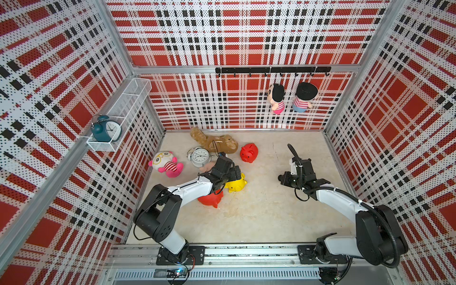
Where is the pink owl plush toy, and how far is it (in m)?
(165, 161), 0.994 m
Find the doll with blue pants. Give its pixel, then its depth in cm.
(306, 92), 94.1 cm
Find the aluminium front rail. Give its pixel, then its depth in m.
(252, 263), 0.742 m
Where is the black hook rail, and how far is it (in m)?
(311, 70), 0.903 m
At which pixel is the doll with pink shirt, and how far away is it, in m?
(275, 92), 0.986 m
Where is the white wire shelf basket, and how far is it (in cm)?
(123, 111), 80.2 cm
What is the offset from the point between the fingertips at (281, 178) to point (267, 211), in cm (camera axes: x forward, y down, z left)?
-3.3, 15.7, 7.8
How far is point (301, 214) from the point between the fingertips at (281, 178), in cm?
19.6
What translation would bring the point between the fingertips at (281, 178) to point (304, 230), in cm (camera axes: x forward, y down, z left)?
-8.8, 23.1, -8.6
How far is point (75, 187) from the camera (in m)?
0.609
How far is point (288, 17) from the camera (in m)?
0.757
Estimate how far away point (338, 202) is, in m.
0.537
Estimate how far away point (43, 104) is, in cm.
51.1
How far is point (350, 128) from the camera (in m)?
1.032
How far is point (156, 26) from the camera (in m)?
0.776
